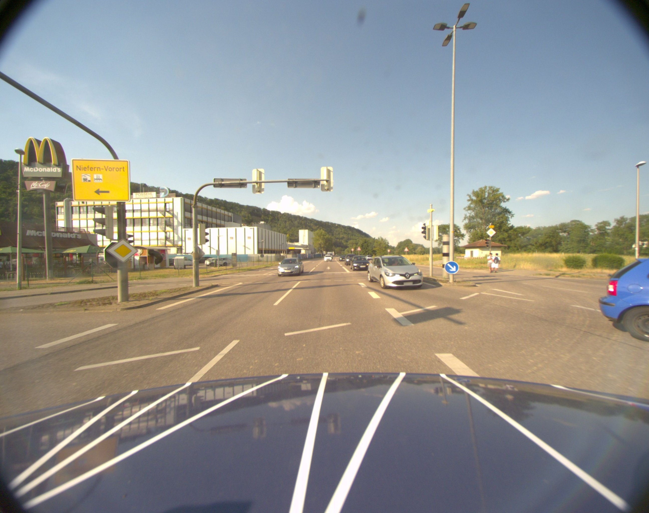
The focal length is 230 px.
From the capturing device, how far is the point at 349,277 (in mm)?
16745

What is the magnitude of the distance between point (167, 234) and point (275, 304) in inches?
2695

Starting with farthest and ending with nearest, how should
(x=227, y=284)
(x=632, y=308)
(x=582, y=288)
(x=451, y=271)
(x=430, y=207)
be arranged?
(x=227, y=284) > (x=430, y=207) > (x=451, y=271) > (x=582, y=288) > (x=632, y=308)

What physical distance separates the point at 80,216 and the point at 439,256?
105962mm

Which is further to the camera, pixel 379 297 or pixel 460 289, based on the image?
pixel 460 289

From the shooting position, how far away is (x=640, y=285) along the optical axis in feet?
13.8

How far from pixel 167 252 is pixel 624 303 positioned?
4503cm

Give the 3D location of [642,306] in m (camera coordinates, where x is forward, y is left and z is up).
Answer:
(3.65, -5.07, -0.76)

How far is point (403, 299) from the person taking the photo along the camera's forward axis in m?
8.18

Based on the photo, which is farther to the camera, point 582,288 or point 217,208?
point 217,208

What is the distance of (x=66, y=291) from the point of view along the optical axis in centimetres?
1294

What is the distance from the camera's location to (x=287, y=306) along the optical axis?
765cm

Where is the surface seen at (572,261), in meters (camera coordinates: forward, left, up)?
(18.69, -20.26, -0.17)

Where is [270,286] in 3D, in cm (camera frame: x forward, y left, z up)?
(1286, 314, -156)

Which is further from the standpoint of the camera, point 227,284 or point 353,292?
point 227,284

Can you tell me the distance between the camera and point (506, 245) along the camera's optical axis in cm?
4860

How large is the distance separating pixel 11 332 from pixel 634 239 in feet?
102

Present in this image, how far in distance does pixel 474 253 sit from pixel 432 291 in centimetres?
5074

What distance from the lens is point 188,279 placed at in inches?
737

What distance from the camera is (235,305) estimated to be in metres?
7.99

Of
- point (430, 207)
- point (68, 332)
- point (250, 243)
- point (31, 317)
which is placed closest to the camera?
point (68, 332)

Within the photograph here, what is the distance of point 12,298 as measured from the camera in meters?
11.3

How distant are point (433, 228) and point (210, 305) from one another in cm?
1215
